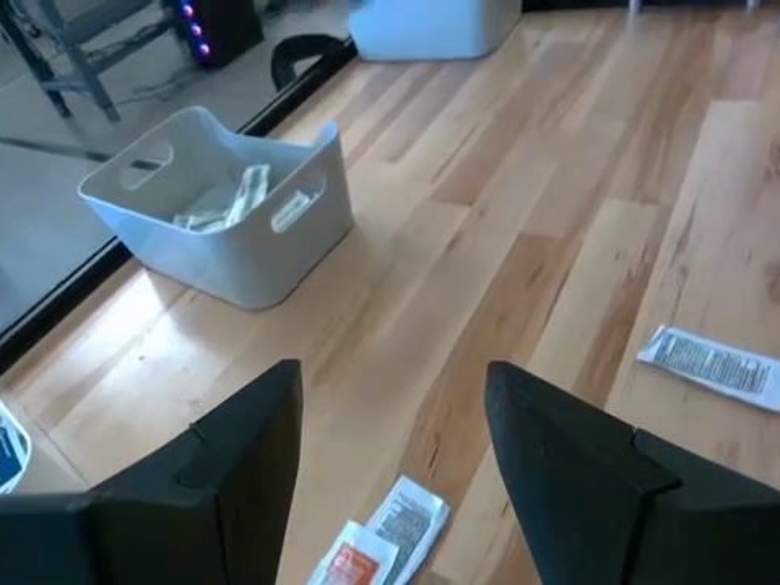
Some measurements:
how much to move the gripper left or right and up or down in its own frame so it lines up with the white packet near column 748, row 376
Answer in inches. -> 7.3 in to the right, 2.7 in down
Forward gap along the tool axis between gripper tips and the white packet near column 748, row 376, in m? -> around 0.135 m
